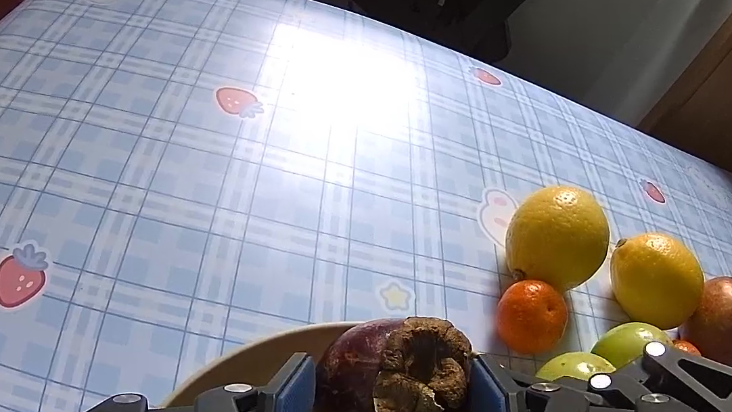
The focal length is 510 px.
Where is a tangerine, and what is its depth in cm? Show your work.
Position in the image: (532, 316)
Edges: (532, 279), (532, 354)
Span in pixels = 354 - 279 = 75 px
Physical span ~ 3.6 cm
Depth = focal length * physical span / span in pixels = 510 * 3.6 / 75 = 24.5 cm
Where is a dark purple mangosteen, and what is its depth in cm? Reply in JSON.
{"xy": [397, 397], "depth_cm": 13.7}
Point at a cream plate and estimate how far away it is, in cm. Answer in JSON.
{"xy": [238, 363], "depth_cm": 15.9}
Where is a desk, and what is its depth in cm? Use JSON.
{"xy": [164, 167], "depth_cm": 23.1}
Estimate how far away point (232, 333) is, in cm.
19.8
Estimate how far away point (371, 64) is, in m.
0.351
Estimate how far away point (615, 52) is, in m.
1.141
